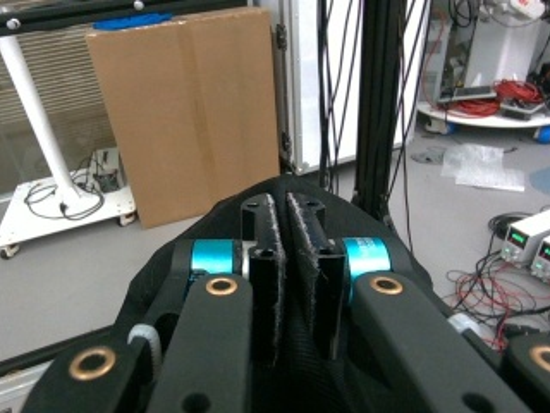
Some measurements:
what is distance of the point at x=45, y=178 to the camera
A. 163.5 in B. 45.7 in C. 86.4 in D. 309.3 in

C

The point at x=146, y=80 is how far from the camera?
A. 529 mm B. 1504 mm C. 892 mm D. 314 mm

B

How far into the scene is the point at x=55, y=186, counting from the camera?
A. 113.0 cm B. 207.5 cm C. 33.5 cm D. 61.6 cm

B

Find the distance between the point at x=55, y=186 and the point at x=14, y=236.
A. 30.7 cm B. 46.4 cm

B

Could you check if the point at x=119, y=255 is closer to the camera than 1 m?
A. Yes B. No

B

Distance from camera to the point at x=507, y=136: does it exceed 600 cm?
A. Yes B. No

B

